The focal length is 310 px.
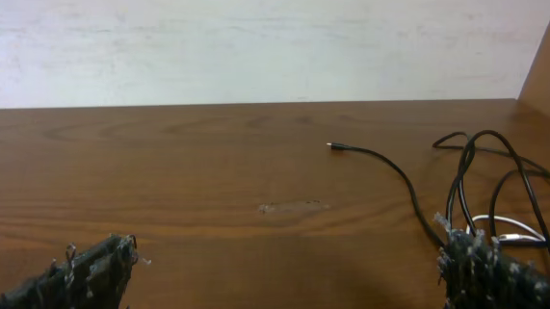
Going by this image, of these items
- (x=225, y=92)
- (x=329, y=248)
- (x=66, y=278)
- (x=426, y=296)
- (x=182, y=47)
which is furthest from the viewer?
(x=225, y=92)

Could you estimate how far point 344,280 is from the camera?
28.1 centimetres

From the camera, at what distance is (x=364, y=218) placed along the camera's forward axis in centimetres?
34.7

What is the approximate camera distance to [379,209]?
361mm

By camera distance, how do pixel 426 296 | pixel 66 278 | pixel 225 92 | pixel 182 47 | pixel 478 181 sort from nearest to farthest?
pixel 66 278
pixel 426 296
pixel 478 181
pixel 182 47
pixel 225 92

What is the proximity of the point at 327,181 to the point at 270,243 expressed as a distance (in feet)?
0.415

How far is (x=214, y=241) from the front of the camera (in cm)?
32.1

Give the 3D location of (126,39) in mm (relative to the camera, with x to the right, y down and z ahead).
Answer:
(-261, -202, 548)

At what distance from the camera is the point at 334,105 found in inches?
24.19

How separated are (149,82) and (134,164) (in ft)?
0.708

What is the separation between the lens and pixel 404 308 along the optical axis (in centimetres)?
25.8

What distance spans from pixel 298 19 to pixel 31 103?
53.1cm

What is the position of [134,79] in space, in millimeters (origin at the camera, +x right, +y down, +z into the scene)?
(-264, -141, 586)

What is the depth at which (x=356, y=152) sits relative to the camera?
46.7cm

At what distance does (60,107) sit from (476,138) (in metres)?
0.734

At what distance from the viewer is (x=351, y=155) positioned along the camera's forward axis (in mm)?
459

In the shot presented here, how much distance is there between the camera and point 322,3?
1.733 feet

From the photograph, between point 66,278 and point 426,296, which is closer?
point 66,278

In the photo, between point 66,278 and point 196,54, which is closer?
point 66,278

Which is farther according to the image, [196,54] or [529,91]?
[529,91]

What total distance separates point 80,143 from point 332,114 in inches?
16.70

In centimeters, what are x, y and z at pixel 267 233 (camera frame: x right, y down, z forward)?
(-0.8, 8.3, 32.9)

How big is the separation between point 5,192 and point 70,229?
132 millimetres
